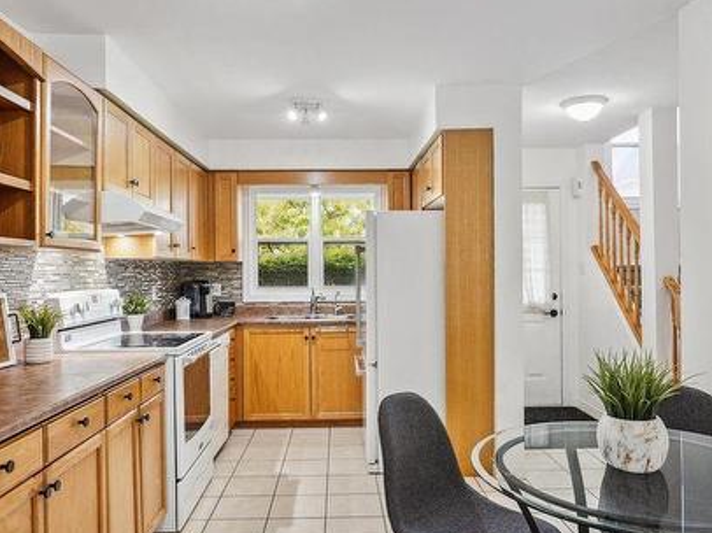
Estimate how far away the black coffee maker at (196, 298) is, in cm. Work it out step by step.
Edges: (197, 279), (197, 317)
True size: about 32.4 cm
Size in the image = 317 - 279 = 38 px
Focal length: about 550 px
Depth = focal length * true size / size in the image = 550 * 32.4 / 38 = 468.9 cm
